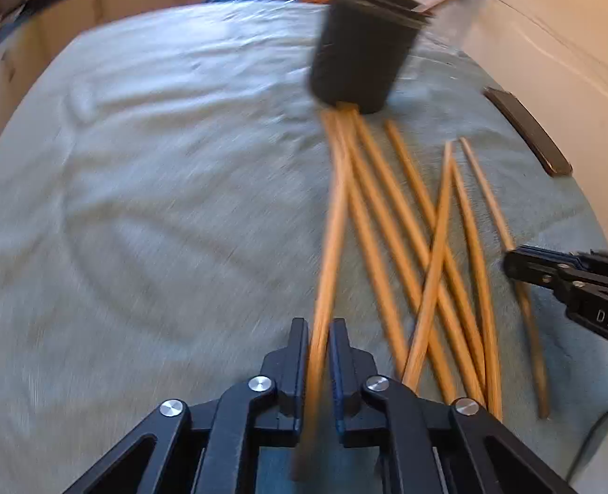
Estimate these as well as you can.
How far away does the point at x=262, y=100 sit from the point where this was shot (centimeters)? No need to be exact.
21 centimeters
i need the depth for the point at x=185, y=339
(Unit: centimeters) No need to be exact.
12 centimeters
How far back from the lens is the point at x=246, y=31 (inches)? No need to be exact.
11 inches
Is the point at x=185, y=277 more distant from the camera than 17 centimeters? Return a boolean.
false
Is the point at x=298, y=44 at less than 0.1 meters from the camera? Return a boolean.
false
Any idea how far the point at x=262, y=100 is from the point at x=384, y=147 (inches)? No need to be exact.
4 inches
